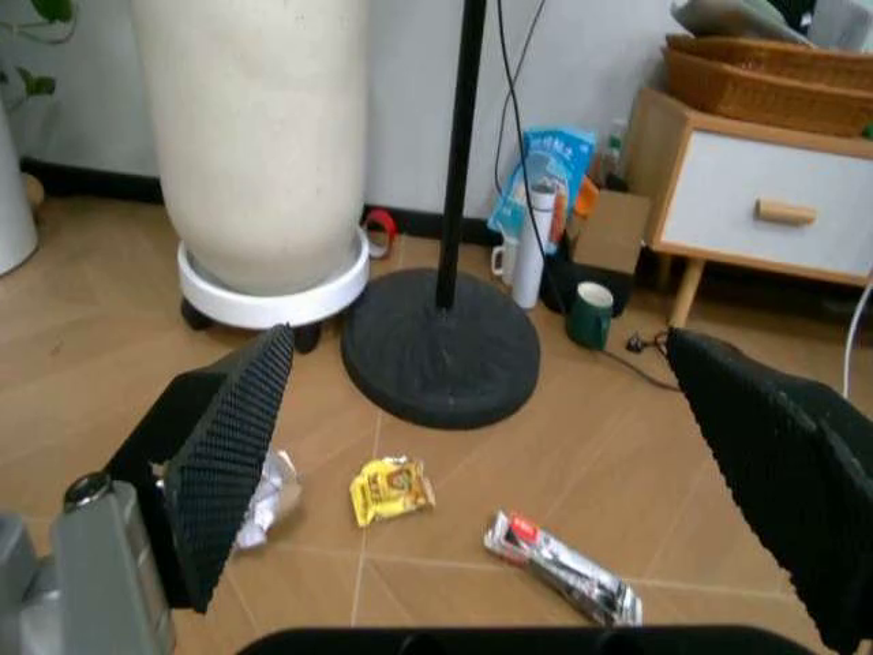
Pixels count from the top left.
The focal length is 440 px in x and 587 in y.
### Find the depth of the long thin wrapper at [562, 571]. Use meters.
0.606

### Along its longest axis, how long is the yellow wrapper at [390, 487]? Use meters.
0.119

